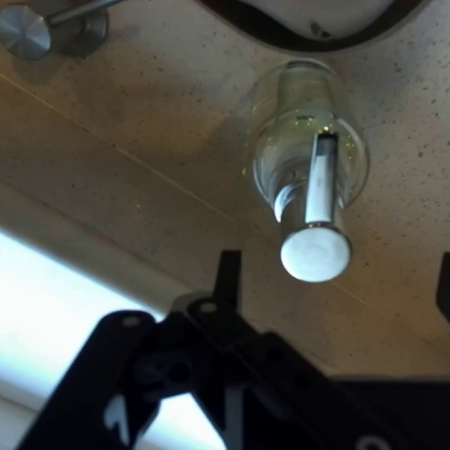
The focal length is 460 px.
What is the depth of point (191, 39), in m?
0.324
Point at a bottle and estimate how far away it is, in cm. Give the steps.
Pixel: (303, 144)
Endpoints: (256, 192), (367, 147)
Size in pixels = √((367 − 256)² + (192 − 147)²) = 120 px
True size ≈ 6.4 cm
Distance = focal length × true size / size in pixels = 460 × 6.4 / 120 = 24.5 cm
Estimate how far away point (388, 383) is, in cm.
9.5
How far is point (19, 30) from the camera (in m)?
0.254
